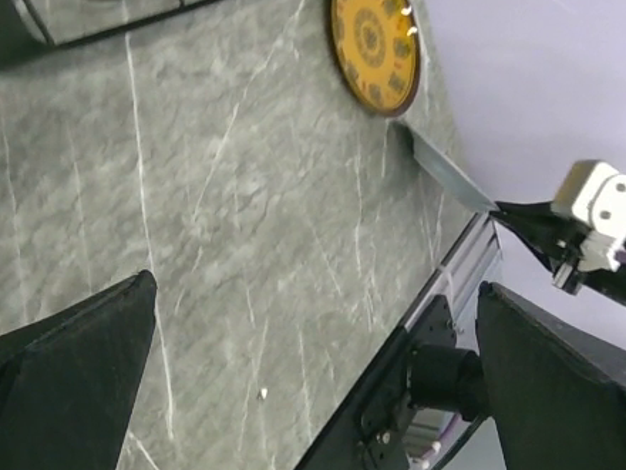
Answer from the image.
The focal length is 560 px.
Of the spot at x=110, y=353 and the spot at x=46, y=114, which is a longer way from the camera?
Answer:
The spot at x=46, y=114
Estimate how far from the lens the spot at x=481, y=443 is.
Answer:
72.8 cm
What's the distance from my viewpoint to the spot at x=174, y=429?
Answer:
34.9 cm
